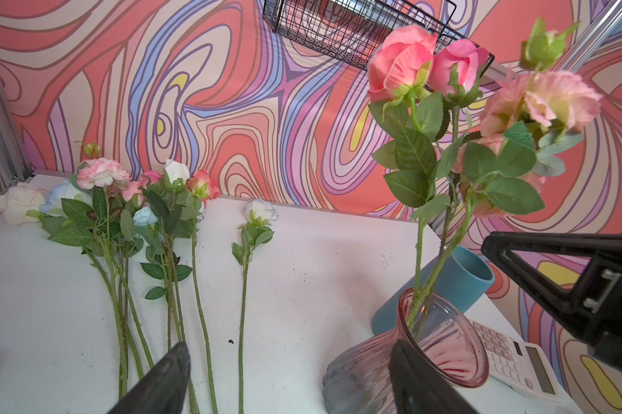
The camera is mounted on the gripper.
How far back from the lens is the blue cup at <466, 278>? 0.357m
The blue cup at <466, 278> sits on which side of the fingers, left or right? Right
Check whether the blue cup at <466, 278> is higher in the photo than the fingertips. Yes
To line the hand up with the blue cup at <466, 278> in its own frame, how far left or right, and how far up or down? 0.259m right, 0.147m down
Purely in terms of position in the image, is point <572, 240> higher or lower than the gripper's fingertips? Higher
